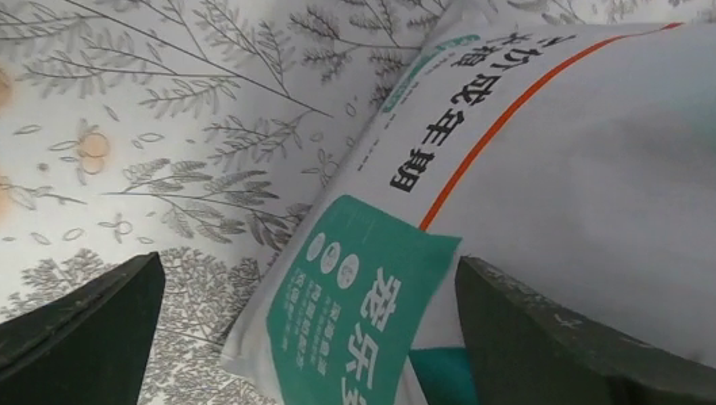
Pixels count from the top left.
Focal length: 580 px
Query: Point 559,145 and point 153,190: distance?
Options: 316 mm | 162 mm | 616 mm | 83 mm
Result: 162 mm
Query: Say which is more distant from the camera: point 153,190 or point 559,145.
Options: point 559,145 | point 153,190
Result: point 153,190
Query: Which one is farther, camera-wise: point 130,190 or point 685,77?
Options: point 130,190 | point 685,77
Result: point 130,190
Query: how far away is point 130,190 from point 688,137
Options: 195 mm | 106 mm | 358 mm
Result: 195 mm
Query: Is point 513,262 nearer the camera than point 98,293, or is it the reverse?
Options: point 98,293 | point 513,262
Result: point 98,293
